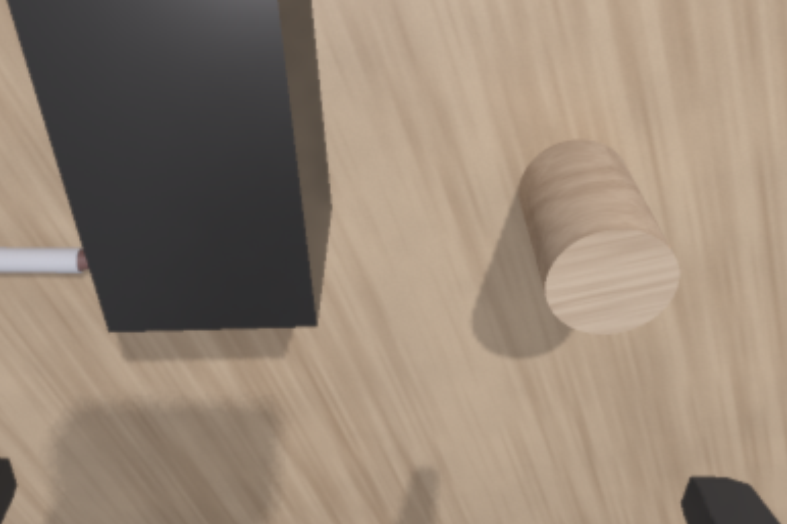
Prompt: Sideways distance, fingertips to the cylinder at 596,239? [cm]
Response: 5.6 centimeters right

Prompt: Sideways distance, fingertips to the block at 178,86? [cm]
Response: 3.6 centimeters left

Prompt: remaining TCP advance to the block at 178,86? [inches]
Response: 2.8 inches

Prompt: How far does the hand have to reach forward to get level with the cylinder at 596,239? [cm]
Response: 7.7 centimeters

